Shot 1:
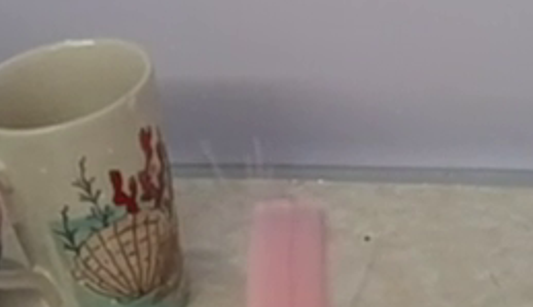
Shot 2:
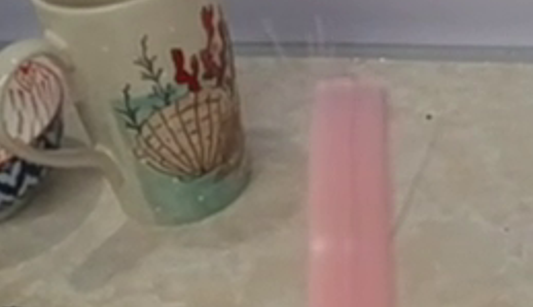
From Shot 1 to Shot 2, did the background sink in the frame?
No.

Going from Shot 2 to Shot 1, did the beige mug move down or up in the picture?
Down.

